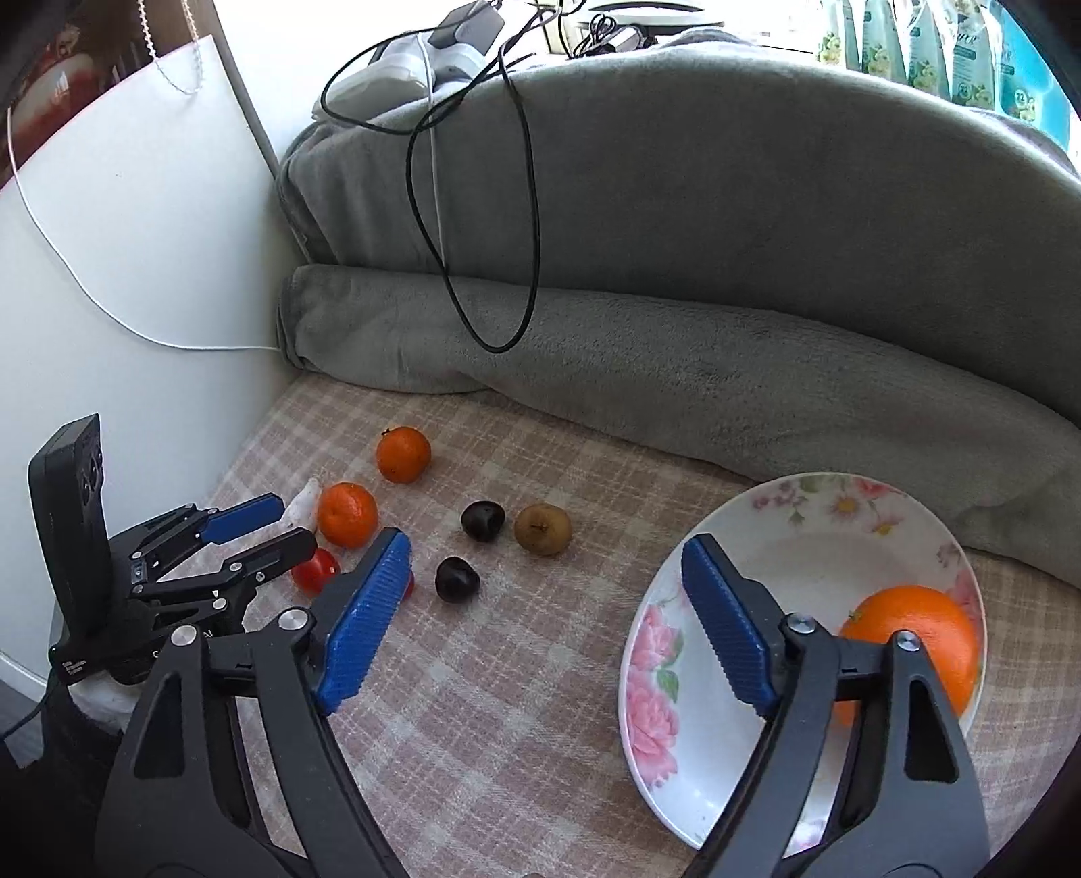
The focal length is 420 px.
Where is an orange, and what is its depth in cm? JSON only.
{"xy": [346, 517], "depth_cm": 22.4}
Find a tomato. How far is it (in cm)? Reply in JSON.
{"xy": [309, 574], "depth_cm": 20.9}
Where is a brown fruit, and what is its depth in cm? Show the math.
Pixel: (542, 525)
Edges: (515, 522), (571, 536)
Size in the image = sqrt((571 - 515)**2 + (536 - 522)**2) = 58 px
Actual size ~ 2.8 cm
Depth = focal length * actual size / size in the image = 420 * 2.8 / 58 = 20.3 cm
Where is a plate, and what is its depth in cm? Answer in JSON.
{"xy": [827, 541], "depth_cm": 15.7}
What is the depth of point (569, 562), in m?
0.21
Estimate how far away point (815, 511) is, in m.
0.16
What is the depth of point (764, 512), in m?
0.17
